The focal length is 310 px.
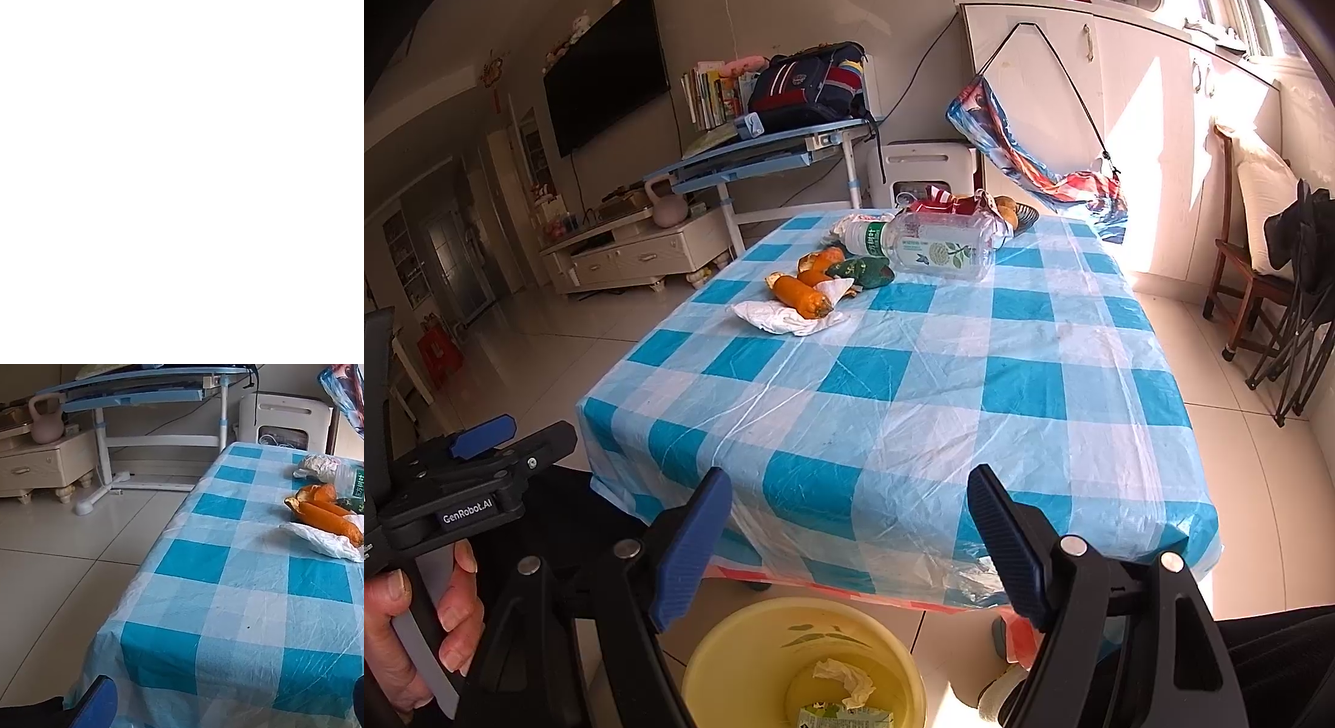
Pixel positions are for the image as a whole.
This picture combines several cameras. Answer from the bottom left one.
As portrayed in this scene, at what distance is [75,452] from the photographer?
1413mm

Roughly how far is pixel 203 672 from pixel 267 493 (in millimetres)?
275

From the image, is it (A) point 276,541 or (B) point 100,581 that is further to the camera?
(B) point 100,581

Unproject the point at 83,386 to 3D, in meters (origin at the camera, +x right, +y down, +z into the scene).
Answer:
(-0.407, -0.636, 1.087)

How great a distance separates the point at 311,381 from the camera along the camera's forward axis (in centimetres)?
116.9

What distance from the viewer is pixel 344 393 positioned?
0.93 m

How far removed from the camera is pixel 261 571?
25.8 cm

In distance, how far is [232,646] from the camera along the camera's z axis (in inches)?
7.59

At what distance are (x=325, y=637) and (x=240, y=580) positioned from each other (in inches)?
3.32

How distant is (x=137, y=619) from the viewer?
0.715ft

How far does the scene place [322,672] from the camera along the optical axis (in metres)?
0.17

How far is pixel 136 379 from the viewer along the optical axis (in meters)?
1.00

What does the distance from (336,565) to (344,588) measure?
0.03 m

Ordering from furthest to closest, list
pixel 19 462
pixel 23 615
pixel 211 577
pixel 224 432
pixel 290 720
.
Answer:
pixel 19 462
pixel 224 432
pixel 23 615
pixel 211 577
pixel 290 720

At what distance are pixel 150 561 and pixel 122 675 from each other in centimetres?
10.3

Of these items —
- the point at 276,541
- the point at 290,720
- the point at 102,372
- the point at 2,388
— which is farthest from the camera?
the point at 2,388

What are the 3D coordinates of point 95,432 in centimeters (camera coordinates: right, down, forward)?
(-44.6, -57.4, 146.4)

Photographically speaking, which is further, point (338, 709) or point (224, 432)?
point (224, 432)

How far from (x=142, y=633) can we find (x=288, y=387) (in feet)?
4.49

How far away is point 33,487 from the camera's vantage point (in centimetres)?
147.0

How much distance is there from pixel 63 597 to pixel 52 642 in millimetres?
179

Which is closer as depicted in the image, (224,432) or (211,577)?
(211,577)

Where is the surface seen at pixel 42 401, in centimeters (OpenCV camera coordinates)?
(-68.2, -70.3, 127.5)
